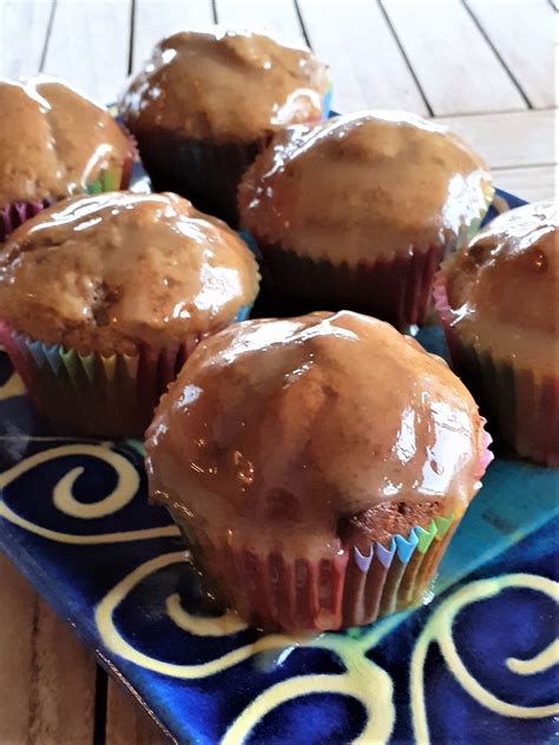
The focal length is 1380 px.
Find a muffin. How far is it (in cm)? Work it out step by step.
Location: (316, 467)
Edge pixels: (146, 446), (479, 486)
Span in the image = √((479 − 146)² + (486 − 446)²) = 335 px
Physical span ≈ 7.3 cm
Depth = focal length × physical span / span in the image = 1380 × 7.3 / 335 = 30.1 cm
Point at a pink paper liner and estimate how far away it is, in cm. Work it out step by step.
Location: (326, 574)
Edge pixels: (212, 591), (439, 560)
Span in the image = √((439 − 212)² + (591 − 560)²) = 229 px
Physical span ≈ 5.1 cm
Depth = focal length × physical span / span in the image = 1380 × 5.1 / 229 = 30.7 cm
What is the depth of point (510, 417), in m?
0.361
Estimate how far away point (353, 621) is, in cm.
31.6
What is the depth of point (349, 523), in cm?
29.5
